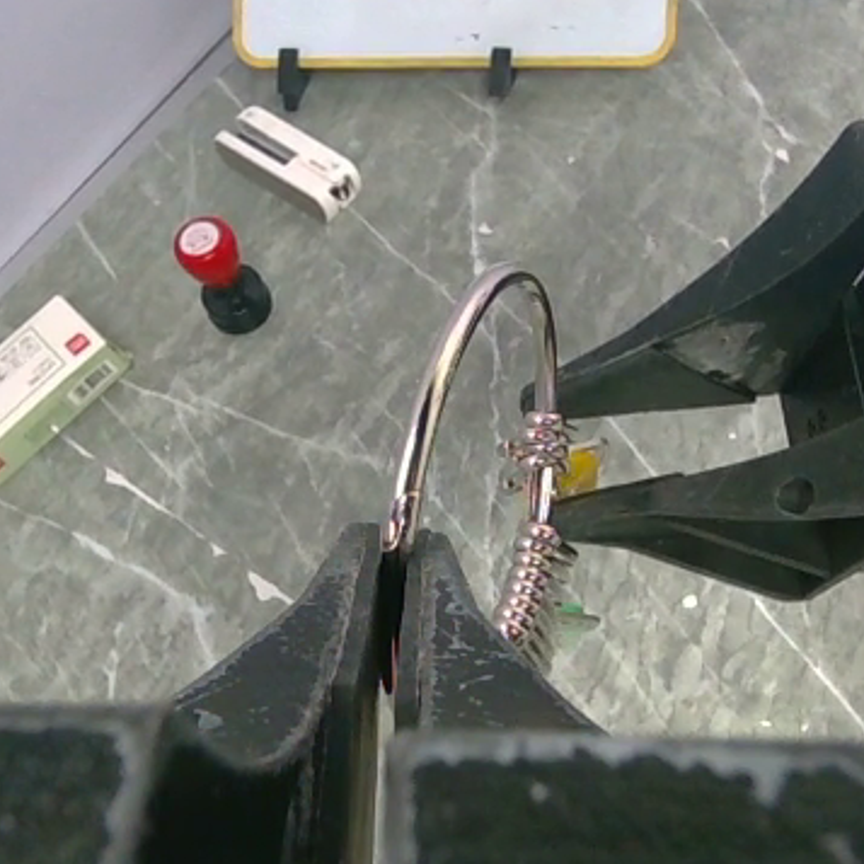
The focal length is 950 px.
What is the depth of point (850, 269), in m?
0.220
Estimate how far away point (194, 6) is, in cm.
70.2
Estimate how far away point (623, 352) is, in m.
0.251
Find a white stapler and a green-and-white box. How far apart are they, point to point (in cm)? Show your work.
White stapler: pixel (265, 148), depth ~ 62.5 cm
Green-and-white box: pixel (54, 366), depth ~ 55.8 cm
Offset in the image plane ~ 18.6 cm
Depth offset = 62.5 - 55.8 = 6.7 cm
Total distance = sqrt(offset in the image plane**2 + depth offset**2) = sqrt(18.6**2 + 6.7**2) = 19.8 cm
